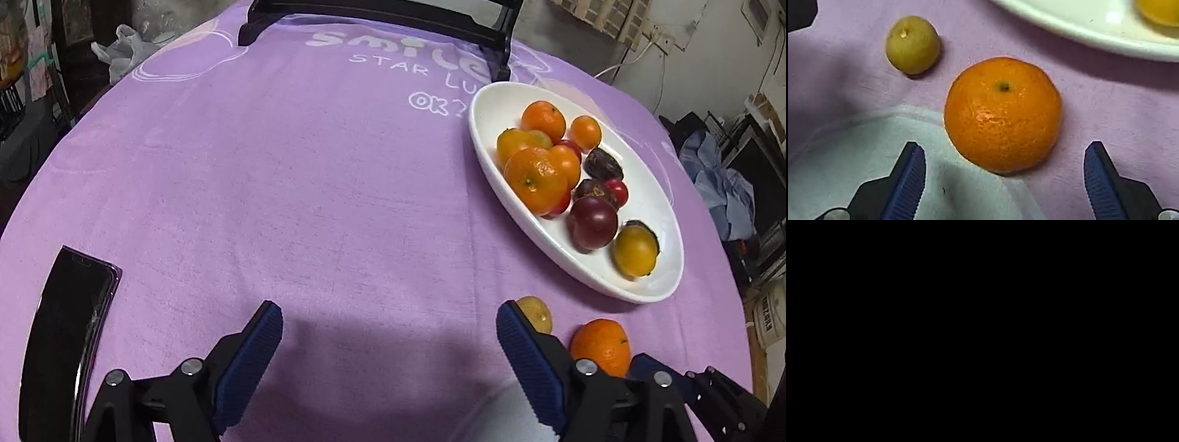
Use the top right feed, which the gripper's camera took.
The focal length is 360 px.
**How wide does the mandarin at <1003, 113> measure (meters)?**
It measures about 0.04 m.

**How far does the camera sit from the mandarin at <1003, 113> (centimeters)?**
Its depth is about 12 cm.

